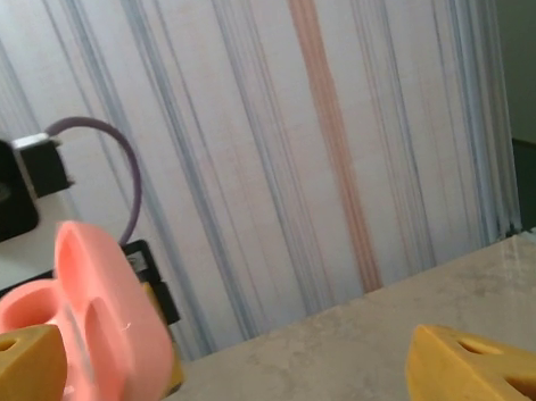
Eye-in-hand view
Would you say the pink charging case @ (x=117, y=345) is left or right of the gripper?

left

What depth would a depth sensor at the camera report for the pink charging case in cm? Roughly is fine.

9

